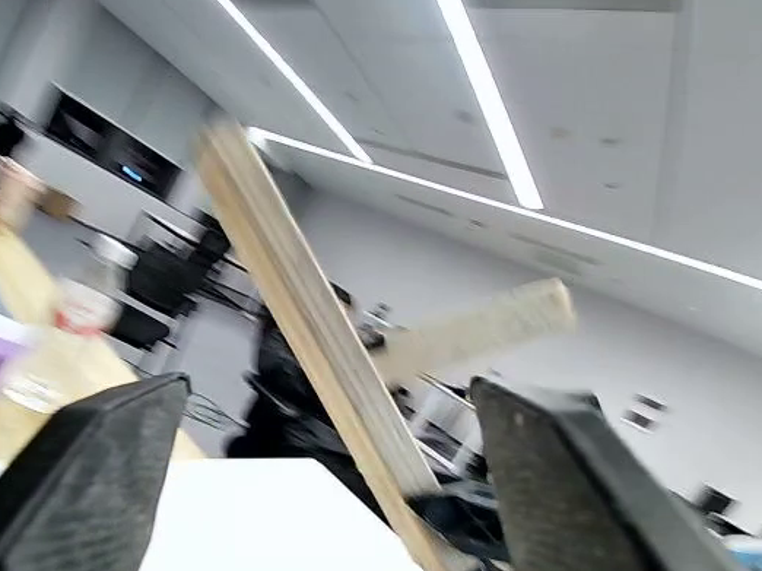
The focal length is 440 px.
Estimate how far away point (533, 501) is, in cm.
6.8
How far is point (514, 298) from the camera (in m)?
0.226
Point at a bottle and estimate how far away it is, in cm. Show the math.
Pixel: (40, 383)
Edges: (32, 408), (116, 241)
Span in the image = sqrt((116 - 32)^2 + (408 - 241)^2) = 187 px
True span ≈ 22.6 cm
Depth = focal length * true span / span in the image = 440 * 22.6 / 187 = 53.2 cm
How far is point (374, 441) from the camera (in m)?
0.189
